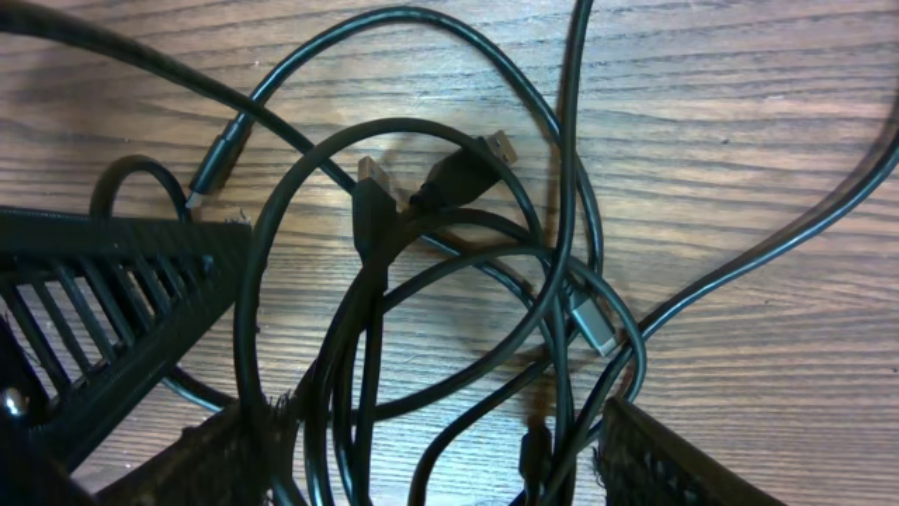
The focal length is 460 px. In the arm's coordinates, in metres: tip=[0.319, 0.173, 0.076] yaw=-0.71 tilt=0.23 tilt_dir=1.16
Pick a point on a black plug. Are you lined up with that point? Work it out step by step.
Black plug: at (217, 166)
Spot straight below the gripper: (461, 297)
Offset right in the image ≈ -0.094 m
Offset up in the image ≈ 0.050 m
Image right, in the arm's axes = (cos(yaw), sin(yaw)) = (cos(-0.71), sin(-0.71)) = (0.758, -0.652)
Image up, in the arm's axes = (-sin(yaw), cos(yaw)) = (0.652, 0.758)
Move = offset right × image right + offset up × image up = -0.094 × (0.758, -0.652) + 0.050 × (0.652, 0.758) = (-0.039, 0.099) m
Goal = tip + move = (0.319, 0.173) + (-0.039, 0.099) = (0.280, 0.272) m
Length of the move = √((-0.039)² + 0.099²) = 0.106 m
Lined up (within 0.02 m)? 0.106 ≥ 0.02, so no
